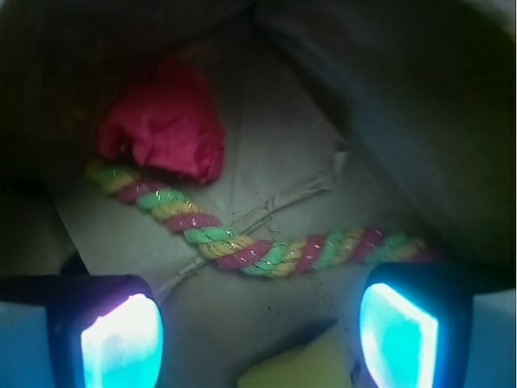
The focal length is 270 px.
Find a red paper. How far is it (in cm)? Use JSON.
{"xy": [165, 129], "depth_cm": 10.8}
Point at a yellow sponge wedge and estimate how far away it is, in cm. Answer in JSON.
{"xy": [299, 364], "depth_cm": 12.4}
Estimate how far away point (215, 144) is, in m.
0.126
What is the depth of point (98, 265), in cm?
14.3
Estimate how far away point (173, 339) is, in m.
0.146
